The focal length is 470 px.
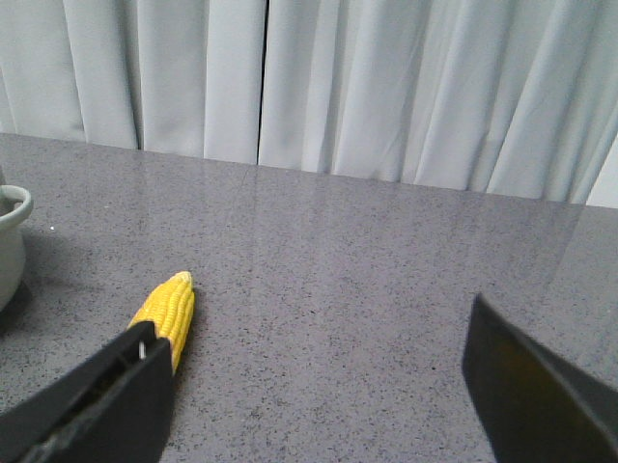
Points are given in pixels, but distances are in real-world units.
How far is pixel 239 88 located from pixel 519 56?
1.397ft

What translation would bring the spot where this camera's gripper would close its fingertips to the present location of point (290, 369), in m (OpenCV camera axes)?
(-0.017, 0.100, 0.304)

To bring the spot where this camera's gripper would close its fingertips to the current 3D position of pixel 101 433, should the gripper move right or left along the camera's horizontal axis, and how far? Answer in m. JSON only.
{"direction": "left", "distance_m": 0.038}

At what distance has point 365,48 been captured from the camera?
2.324 feet

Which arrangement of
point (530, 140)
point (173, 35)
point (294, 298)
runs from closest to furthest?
point (294, 298) < point (173, 35) < point (530, 140)

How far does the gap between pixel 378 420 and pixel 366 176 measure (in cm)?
49.5

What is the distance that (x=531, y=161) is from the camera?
795 mm

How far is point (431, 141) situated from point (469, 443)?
1.681ft

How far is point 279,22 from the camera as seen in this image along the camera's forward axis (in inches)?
27.49

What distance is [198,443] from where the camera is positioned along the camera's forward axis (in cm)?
35.0

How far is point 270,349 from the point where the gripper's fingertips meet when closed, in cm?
33.7

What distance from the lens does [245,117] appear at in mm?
775

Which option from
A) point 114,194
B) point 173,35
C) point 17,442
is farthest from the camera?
point 173,35

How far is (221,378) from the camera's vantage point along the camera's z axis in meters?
0.40

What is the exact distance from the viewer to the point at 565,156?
2.605 ft

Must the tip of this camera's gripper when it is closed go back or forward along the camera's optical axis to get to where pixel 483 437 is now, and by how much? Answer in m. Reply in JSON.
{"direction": "forward", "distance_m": 0.266}

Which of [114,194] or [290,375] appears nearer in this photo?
[290,375]

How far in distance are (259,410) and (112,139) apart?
23.22 inches

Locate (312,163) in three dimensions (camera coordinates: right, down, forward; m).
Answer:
(0.010, -0.098, 0.814)

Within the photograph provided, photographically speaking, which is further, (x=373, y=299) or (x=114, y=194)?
(x=114, y=194)

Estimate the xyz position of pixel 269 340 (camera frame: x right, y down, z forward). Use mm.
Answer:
(-34, 114, 449)

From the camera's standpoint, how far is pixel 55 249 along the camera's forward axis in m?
0.54

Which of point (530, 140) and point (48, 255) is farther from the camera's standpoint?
point (530, 140)

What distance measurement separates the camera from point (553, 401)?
0.252ft

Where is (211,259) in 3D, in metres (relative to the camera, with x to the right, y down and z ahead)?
(-0.110, 0.046, 0.555)

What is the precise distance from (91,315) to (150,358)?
1.293 feet

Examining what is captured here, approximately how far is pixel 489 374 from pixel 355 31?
688mm
